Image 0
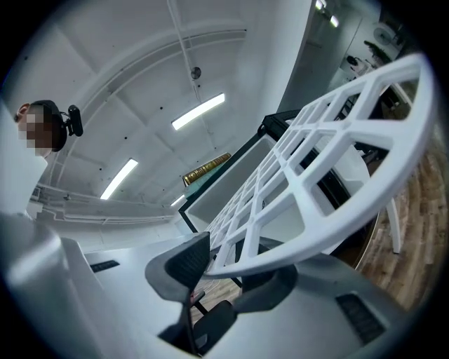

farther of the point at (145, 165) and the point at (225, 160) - The point at (145, 165).
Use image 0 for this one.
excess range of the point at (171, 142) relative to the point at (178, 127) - 1.17 meters.
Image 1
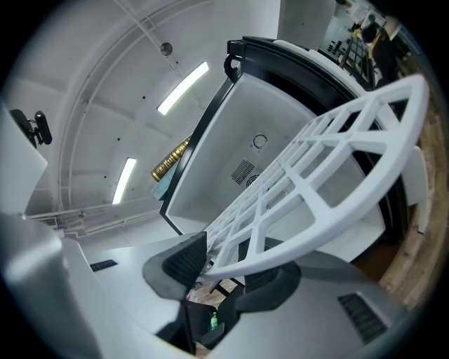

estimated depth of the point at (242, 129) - 0.27 meters.
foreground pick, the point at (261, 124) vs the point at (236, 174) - The point at (261, 124).
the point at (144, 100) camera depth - 1.60 meters.
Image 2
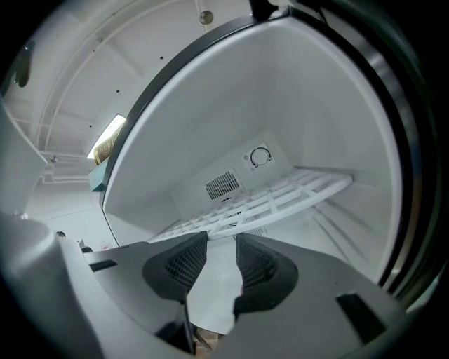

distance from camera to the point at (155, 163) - 0.12 meters.
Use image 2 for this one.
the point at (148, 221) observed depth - 0.23 meters.
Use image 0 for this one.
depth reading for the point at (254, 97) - 2.57 meters.
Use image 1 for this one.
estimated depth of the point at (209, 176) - 0.33 meters.
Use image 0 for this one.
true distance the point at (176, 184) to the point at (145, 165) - 2.15 meters.
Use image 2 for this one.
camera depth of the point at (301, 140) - 0.11 meters.
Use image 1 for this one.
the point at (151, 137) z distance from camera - 2.44 meters.
